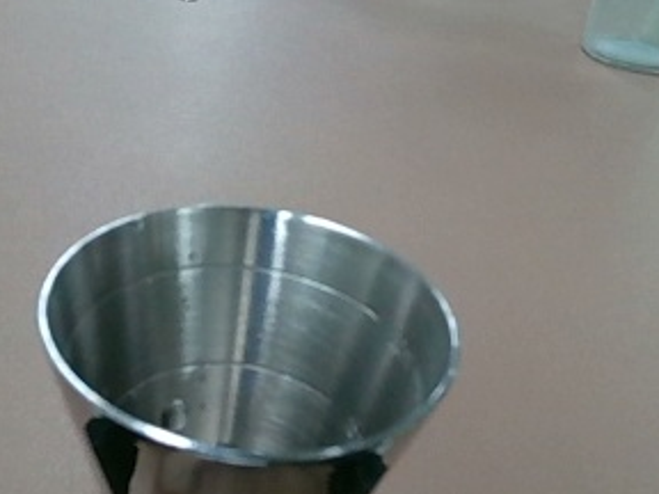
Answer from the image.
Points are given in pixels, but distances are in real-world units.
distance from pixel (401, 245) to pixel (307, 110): 14 cm
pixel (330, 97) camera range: 49 cm
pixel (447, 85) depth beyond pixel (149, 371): 41 cm
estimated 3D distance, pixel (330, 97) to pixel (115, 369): 39 cm
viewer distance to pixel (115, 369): 12 cm
